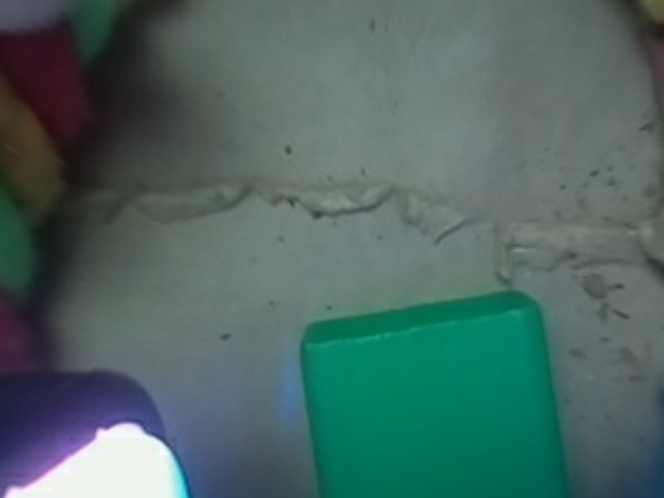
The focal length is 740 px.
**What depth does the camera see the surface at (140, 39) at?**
0.106 m

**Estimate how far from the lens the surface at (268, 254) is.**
0.105 m

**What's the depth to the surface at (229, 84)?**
0.105 m

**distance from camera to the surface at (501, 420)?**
0.089 m

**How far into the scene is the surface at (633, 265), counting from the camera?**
0.101 m

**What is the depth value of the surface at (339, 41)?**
0.104 m

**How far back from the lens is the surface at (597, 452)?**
0.100 m

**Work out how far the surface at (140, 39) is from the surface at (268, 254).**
0.035 m

